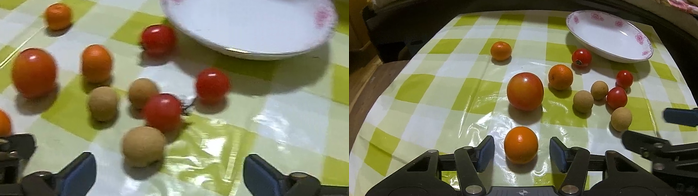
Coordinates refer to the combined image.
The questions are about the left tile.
| the brown longan at (143, 145) depth | 0.191 meters. |
| the brown longan at (143, 145) real width | 0.030 meters. |
